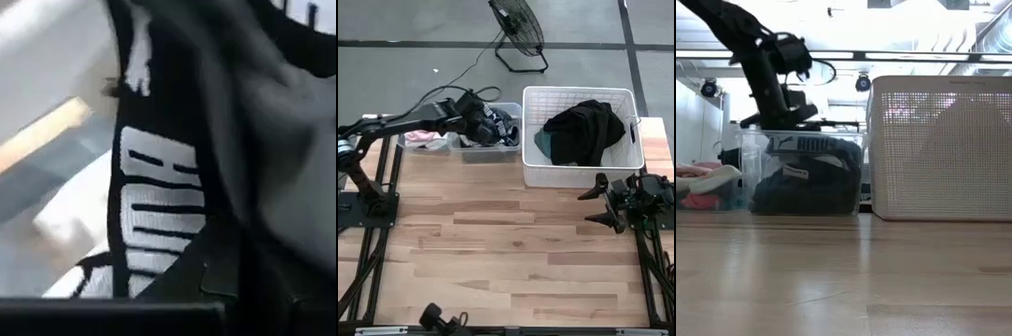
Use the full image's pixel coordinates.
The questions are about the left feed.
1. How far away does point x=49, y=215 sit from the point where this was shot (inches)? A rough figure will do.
~10 in
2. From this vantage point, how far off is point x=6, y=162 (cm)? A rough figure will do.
~25 cm
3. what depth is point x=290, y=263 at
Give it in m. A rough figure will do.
~0.07 m
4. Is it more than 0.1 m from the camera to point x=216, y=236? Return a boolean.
False
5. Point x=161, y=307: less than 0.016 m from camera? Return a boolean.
False
